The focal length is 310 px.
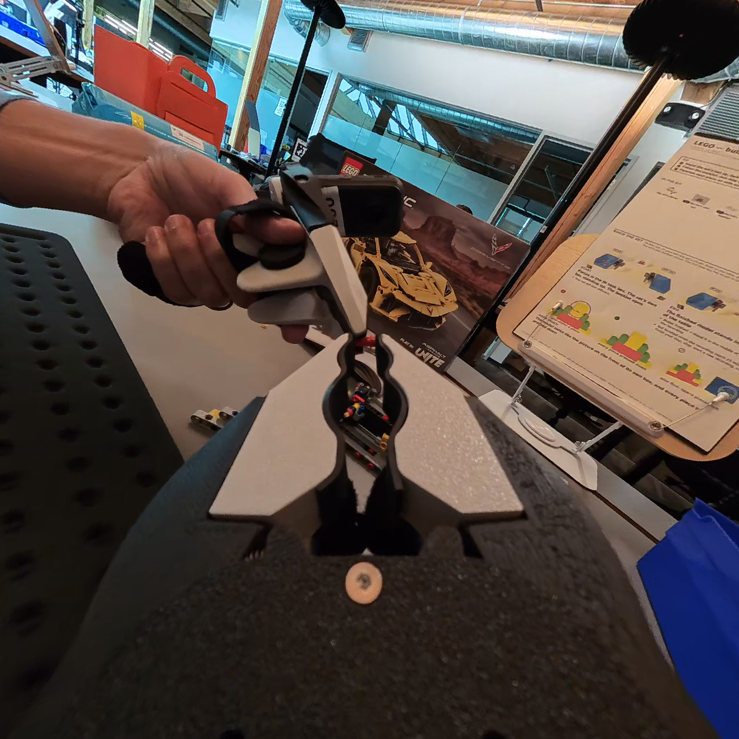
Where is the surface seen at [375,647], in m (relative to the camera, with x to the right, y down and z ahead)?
(0.001, 0.039, 0.043)

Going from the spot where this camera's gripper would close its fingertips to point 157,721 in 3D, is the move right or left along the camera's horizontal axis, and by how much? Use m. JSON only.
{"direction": "left", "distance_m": 0.025}

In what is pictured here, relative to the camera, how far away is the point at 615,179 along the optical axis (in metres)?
3.063

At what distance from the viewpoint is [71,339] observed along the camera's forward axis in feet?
0.735

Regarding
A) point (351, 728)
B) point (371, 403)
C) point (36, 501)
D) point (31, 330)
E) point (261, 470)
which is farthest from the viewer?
point (371, 403)

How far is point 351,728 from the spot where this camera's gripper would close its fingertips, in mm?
129

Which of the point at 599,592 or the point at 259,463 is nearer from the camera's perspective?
the point at 599,592

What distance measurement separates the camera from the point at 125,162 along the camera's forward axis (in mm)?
198

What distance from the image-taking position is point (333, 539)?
213mm

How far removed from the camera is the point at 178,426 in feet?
0.762

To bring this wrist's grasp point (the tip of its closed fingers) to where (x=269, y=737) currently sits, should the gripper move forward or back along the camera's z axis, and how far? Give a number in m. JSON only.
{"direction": "back", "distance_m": 0.116}

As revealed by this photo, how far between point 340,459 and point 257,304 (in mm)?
144

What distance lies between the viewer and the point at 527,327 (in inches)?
20.41

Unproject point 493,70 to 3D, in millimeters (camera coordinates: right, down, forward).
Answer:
(1419, -3426, 3555)

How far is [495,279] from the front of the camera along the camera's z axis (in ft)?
1.678

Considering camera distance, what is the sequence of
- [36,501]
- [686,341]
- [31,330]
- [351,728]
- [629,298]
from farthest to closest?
[629,298] > [686,341] > [31,330] > [36,501] > [351,728]

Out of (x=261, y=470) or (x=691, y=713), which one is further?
(x=261, y=470)

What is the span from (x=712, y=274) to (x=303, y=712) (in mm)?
663

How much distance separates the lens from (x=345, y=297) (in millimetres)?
148

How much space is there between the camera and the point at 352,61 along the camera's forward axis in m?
4.710

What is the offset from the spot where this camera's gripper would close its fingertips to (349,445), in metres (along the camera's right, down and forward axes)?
(-0.018, 0.088, 0.142)

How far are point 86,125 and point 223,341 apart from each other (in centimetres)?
20.0

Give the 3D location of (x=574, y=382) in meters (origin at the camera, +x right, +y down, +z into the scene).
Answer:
(0.305, 0.019, 0.462)

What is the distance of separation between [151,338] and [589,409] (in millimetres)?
2258

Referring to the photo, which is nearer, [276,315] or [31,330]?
[276,315]

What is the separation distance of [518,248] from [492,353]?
3.600 meters

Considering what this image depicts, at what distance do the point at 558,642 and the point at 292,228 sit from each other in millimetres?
183
